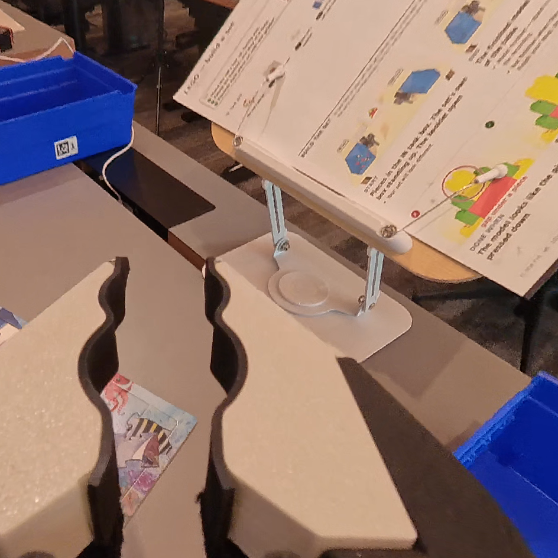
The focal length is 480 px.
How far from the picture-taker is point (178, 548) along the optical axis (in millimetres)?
364

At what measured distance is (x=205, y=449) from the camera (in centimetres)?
43.5

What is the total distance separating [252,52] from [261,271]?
0.256 metres

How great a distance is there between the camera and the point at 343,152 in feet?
1.601

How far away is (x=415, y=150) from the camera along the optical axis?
1.520 feet

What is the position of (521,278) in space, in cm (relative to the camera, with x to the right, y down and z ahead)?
(16.7, 0.1, 40.3)

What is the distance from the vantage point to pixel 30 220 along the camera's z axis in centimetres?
63.7

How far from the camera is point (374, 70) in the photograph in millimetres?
499

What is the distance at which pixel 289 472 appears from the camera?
7.2cm

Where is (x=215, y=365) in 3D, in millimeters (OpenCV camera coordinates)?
(-16, 20, 110)

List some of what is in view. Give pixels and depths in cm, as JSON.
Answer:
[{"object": "stand", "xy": [372, 281], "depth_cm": 54.0}, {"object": "partly built puzzle board", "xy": [150, 429], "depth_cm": 43.5}]

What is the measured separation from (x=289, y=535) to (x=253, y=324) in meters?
0.047

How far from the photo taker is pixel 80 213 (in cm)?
67.1

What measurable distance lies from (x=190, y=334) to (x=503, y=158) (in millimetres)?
329
